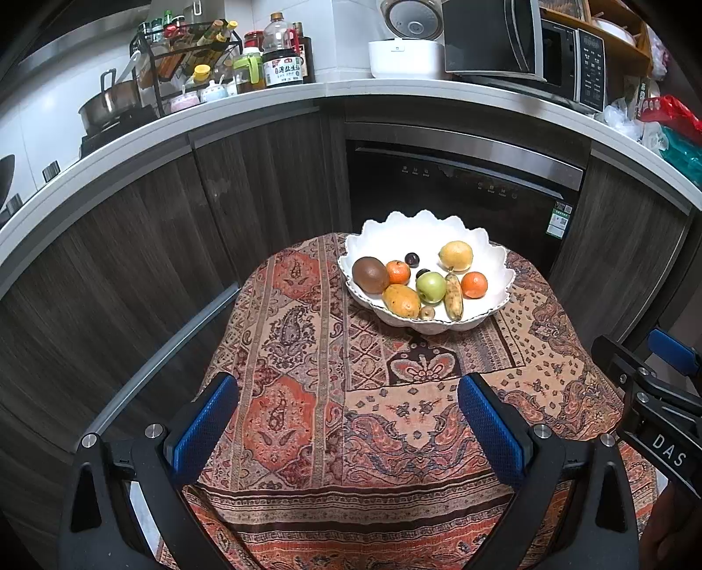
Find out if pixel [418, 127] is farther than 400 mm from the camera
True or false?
True.

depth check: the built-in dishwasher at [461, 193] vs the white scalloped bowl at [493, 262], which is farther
The built-in dishwasher, I'd say.

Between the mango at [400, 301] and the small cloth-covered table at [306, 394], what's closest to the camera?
I'd say the small cloth-covered table.

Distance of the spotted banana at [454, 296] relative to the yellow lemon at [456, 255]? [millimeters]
The distance is about 85 mm.

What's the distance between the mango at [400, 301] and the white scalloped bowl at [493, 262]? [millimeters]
Straight line: 192 mm.

